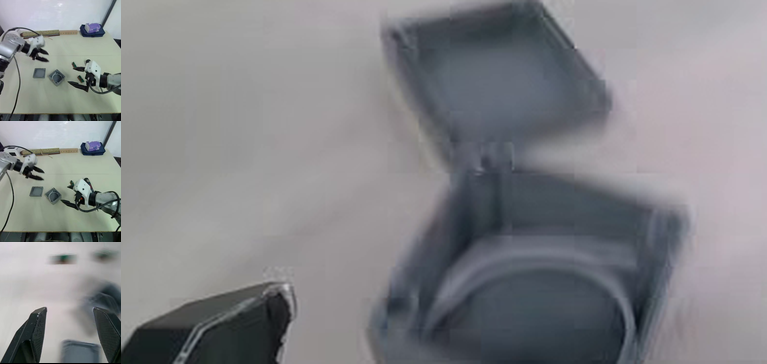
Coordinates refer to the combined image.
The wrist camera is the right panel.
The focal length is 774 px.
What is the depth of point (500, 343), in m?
0.192
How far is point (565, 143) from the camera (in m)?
0.288
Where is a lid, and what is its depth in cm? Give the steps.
Location: (495, 75)
Endpoints: (408, 101), (575, 47)
Span in the image = √((575 - 408)² + (101 - 47)²) = 176 px
Real span ≈ 7.1 cm
Depth = focal length × real span / span in the image = 774 × 7.1 / 176 = 31.2 cm
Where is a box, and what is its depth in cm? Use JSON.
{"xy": [524, 310], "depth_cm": 19.6}
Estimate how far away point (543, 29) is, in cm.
32.2
